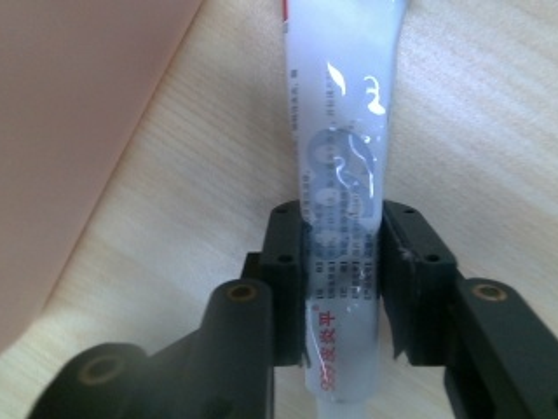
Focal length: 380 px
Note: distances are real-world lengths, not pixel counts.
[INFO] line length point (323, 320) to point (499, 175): 0.06m
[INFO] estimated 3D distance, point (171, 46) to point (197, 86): 0.01m
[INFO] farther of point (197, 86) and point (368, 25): point (197, 86)
